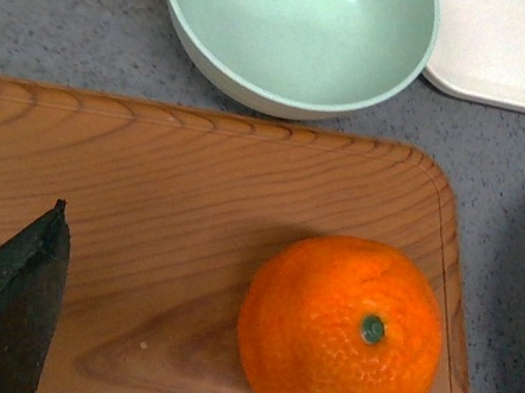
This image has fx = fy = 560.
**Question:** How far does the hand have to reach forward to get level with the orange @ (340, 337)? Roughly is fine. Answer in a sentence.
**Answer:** Along the tool axis, the orange @ (340, 337) sits beyond the tool tip by 0.04 meters.

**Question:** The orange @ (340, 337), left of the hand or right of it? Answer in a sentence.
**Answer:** To line up with the orange @ (340, 337), the gripper must shift right.

